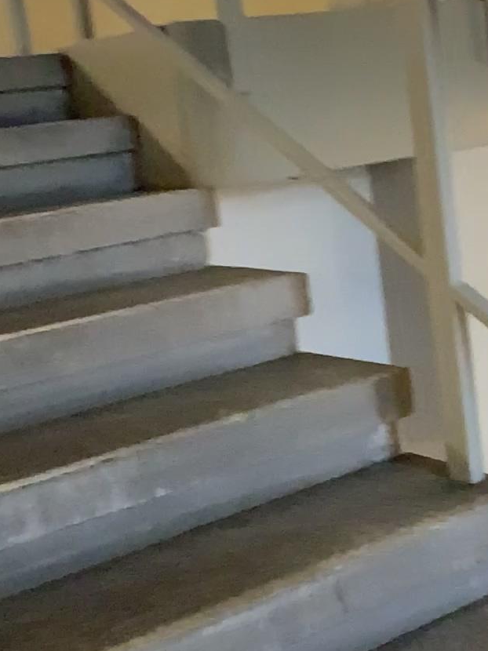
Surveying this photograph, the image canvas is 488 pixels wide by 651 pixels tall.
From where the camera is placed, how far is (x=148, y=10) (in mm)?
3248

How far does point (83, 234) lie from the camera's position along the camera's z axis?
7.94 ft

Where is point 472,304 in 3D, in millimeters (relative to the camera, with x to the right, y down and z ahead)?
(327, -30, 1776)

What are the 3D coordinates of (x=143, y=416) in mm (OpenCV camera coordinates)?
(-167, 151, 2110)

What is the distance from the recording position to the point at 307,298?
334 centimetres

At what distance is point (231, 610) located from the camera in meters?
1.69

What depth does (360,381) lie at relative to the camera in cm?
219

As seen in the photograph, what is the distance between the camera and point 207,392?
7.29 ft

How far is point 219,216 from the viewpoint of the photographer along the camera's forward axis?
3043 millimetres

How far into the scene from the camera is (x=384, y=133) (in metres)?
2.92

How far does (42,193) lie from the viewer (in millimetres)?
2701

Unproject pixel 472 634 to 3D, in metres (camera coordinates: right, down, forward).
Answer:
(0.34, 0.46, 1.86)
